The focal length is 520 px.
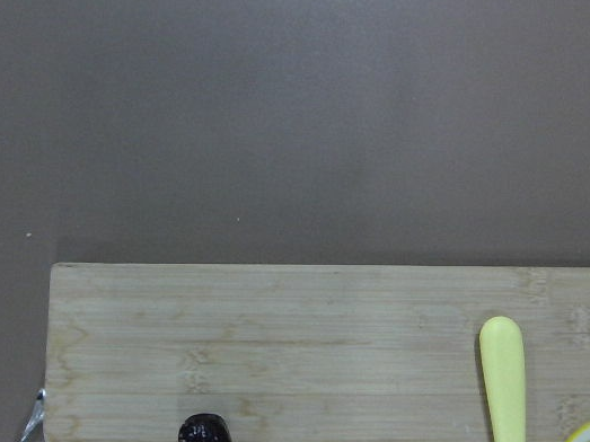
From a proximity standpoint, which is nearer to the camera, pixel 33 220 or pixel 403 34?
pixel 33 220

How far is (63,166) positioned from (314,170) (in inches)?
5.33

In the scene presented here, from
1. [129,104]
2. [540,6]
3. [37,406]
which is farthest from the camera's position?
[540,6]

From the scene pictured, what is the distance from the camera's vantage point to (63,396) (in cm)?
25.1

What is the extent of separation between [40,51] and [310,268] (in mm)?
190

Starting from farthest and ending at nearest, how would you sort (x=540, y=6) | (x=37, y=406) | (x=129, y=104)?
(x=540, y=6) > (x=129, y=104) > (x=37, y=406)

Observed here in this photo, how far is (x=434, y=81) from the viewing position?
0.298 metres

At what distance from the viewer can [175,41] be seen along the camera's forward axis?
0.290 meters

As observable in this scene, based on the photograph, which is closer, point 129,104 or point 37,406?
point 37,406

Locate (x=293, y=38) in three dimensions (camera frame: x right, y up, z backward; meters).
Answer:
(-0.001, 0.103, -0.295)

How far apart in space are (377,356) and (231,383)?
0.074 m

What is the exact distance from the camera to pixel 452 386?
0.265m

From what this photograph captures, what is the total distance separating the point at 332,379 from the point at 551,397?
112 mm

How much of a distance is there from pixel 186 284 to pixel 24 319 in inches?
3.51

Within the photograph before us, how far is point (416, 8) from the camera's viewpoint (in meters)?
0.301

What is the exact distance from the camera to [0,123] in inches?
10.99

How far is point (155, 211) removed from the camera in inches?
11.01

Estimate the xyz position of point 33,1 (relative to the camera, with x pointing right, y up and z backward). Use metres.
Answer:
(-0.145, 0.122, -0.287)

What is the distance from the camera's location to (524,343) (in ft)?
0.880

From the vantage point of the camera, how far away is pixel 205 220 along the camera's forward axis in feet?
0.921

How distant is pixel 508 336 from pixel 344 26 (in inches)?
7.44

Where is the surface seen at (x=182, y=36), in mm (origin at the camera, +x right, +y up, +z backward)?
(-63, 103, -291)
